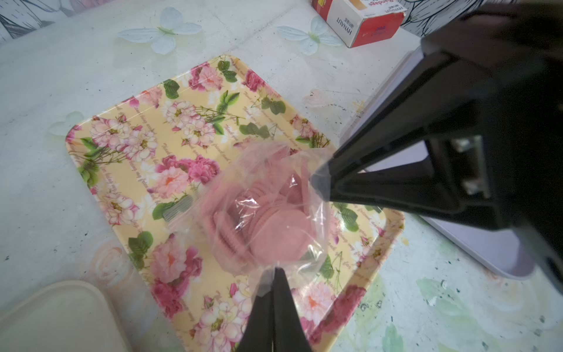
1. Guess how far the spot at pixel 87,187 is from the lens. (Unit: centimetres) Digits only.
19.3
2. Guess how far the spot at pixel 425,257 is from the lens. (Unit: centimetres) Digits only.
20.2
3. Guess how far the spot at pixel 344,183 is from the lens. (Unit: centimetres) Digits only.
11.0
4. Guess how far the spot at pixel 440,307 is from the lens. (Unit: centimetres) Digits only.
18.3
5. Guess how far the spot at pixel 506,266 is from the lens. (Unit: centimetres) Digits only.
20.5
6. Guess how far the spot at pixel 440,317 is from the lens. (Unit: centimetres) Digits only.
18.0
